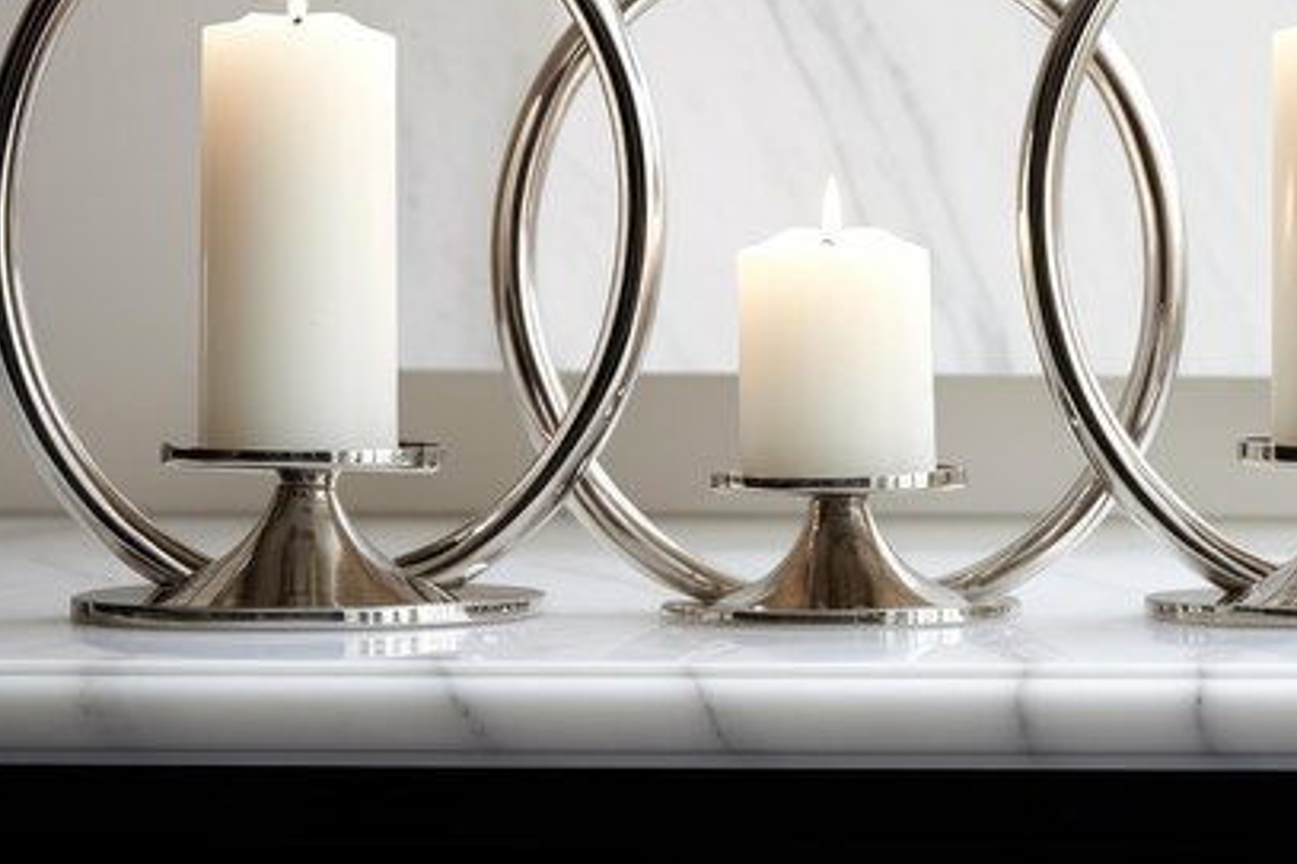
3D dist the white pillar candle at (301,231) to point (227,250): 0.1 feet
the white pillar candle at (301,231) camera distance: 4.9 feet
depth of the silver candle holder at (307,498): 4.9 feet
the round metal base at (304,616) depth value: 4.8 feet
